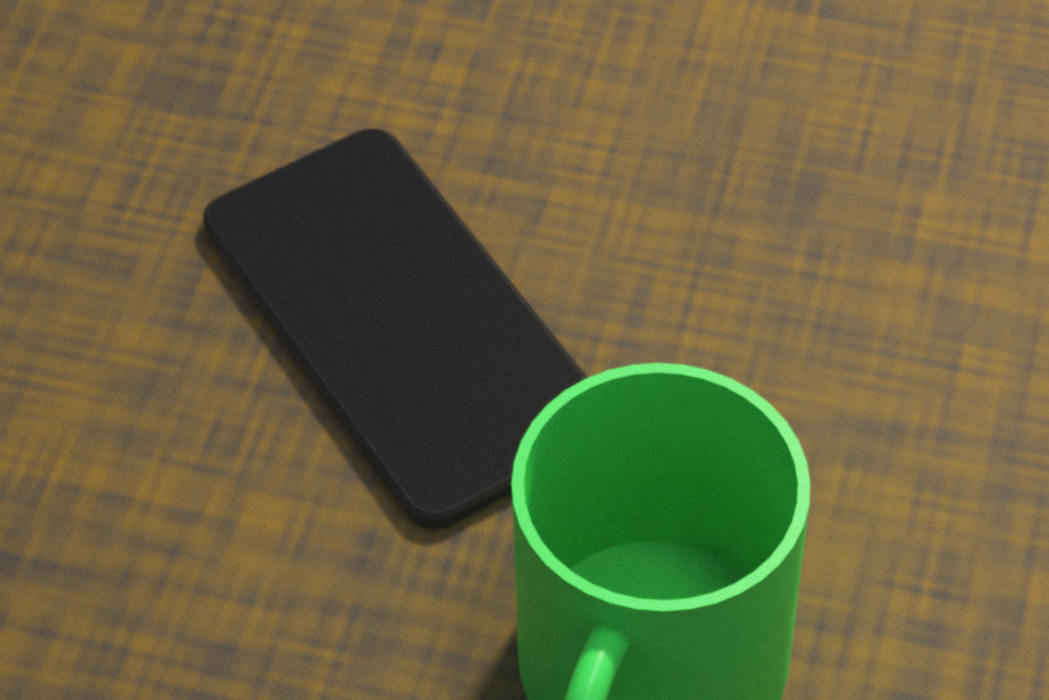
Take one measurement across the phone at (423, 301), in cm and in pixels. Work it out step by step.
Actual size: about 7.0 cm
Edges: (312, 382), (489, 255)
Size in the image = sqrt((489 - 312)^2 + (382 - 255)^2) = 218 px
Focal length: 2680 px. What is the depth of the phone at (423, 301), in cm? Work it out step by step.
Distance = focal length * actual size / size in the image = 2680 * 7.0 / 218 = 86.1 cm
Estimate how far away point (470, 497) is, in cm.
77.8
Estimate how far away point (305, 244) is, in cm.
83.6
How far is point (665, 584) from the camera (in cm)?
76.4
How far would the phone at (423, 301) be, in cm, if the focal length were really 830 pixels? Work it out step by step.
Distance = focal length * actual size / size in the image = 830 * 7.0 / 218 = 26.7 cm
